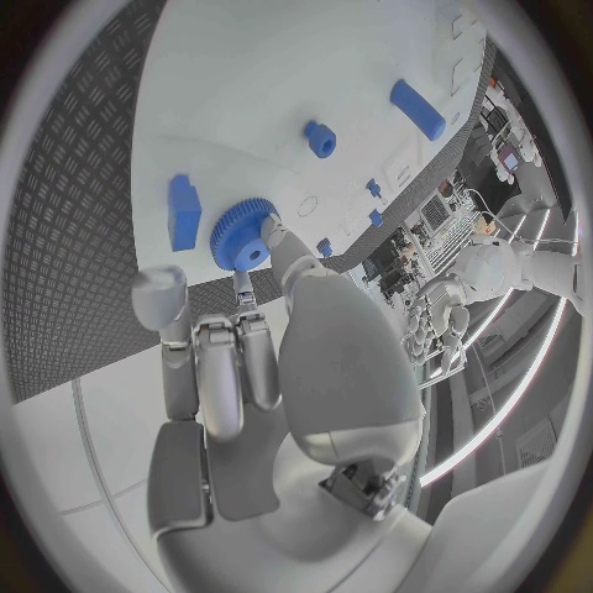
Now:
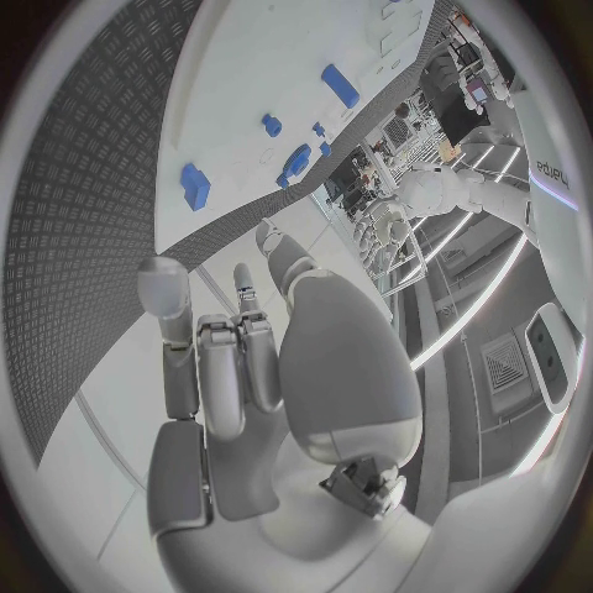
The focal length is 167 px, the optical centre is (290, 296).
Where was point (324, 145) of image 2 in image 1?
[374, 213]
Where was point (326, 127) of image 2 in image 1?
[382, 187]
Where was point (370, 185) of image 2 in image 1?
[408, 267]
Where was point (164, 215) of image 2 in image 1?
[141, 243]
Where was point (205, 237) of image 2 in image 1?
[220, 295]
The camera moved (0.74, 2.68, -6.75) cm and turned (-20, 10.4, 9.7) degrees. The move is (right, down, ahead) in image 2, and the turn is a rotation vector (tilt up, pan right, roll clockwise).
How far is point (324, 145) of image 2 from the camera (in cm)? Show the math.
Same point in image 1: (374, 213)
Lens distortion: too large to triangulate
Estimated depth ≈ 29.3 cm
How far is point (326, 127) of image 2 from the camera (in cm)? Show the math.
Same point in image 1: (382, 187)
Lens distortion: too large to triangulate
Estimated depth ≈ 23.8 cm
